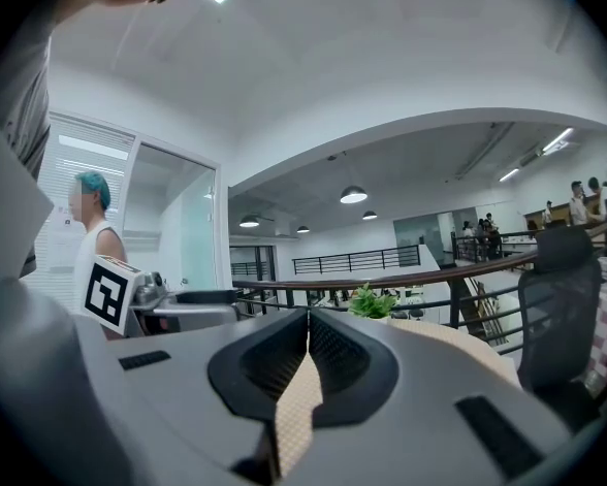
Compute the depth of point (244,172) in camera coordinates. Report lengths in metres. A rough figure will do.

The depth is 1.71 metres.

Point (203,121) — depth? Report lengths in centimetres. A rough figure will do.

Somewhere near 148 centimetres.

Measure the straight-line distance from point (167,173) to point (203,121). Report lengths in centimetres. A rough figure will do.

They're about 86 centimetres apart.

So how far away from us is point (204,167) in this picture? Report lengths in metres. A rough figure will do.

Point (204,167) sits about 1.58 metres away.

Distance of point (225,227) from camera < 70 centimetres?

no

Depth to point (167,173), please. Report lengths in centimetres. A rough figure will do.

I'd estimate 129 centimetres.

